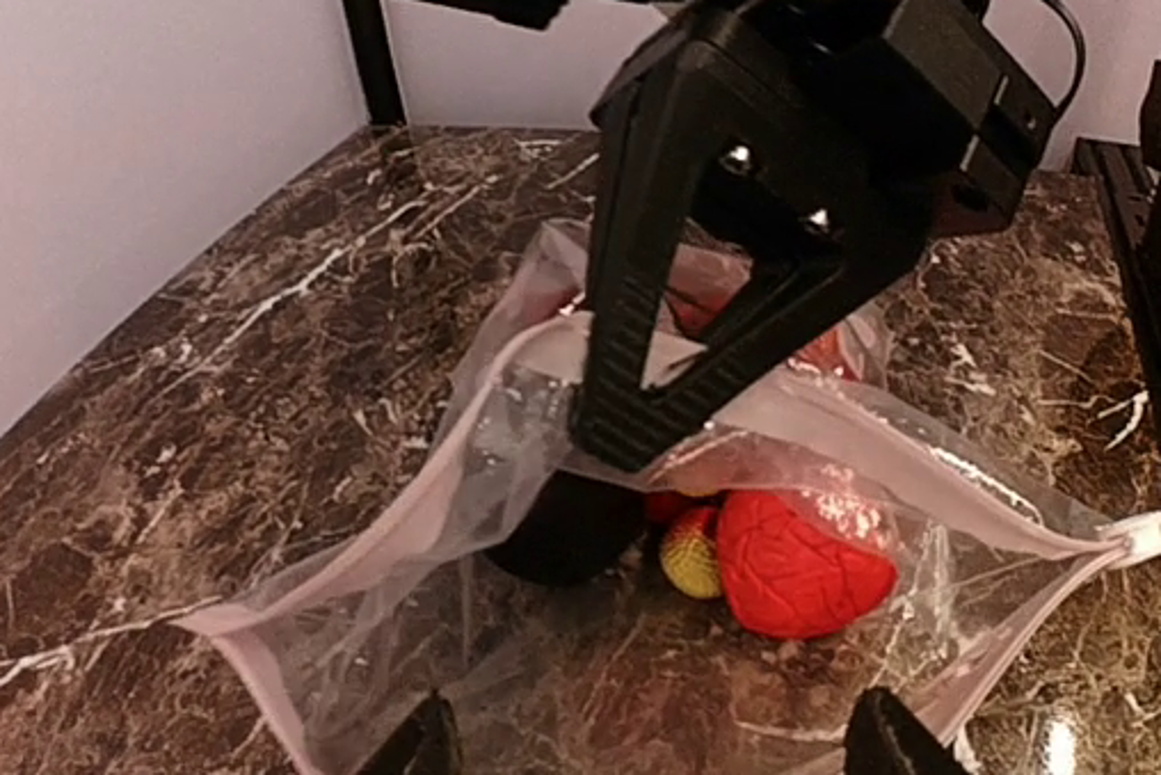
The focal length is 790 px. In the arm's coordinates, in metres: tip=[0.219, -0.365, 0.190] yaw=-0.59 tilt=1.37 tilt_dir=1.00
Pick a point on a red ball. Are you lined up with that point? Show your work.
Red ball: pixel (798, 586)
Going straight down, the gripper lands: below the image
Gap right in the image ~ 0.039 m
Gap up in the image ~ 0.112 m
Image right, in the arm's axes = (cos(yaw), sin(yaw)) = (cos(-0.59), sin(-0.59)) = (0.831, -0.556)
Image up, in the arm's axes = (-sin(yaw), cos(yaw)) = (0.556, 0.831)
Move = gap right * image right + gap up * image up = 0.039 * (0.831, -0.556) + 0.112 * (0.556, 0.831) = (0.095, 0.071) m
Target = tip + move = (0.219, -0.365) + (0.095, 0.071) = (0.314, -0.294) m
Distance to move = sqrt(0.095**2 + 0.071**2) = 0.119 m
Lined up (within 0.02 m)? 0.119 >= 0.02, so no
